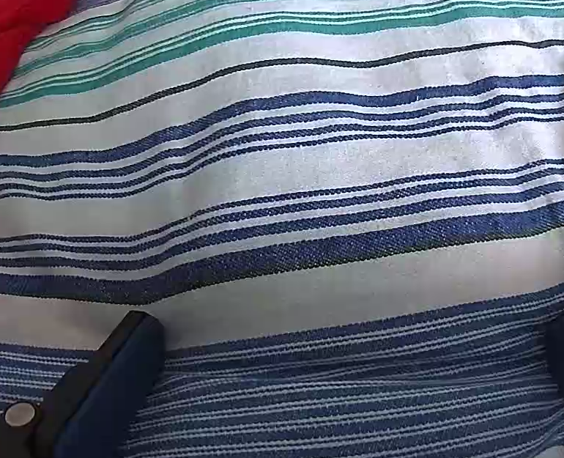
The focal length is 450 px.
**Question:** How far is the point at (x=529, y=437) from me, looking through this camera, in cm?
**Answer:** 7.3 cm.

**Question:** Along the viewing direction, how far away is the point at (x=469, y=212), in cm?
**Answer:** 9.7 cm.

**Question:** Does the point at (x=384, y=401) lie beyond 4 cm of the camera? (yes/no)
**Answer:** Yes.

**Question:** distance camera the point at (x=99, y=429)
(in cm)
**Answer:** 7.6 cm.

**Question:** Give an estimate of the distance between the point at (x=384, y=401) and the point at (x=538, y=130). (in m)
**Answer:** 0.079 m.

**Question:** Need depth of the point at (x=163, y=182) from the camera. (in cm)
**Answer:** 11.2 cm.

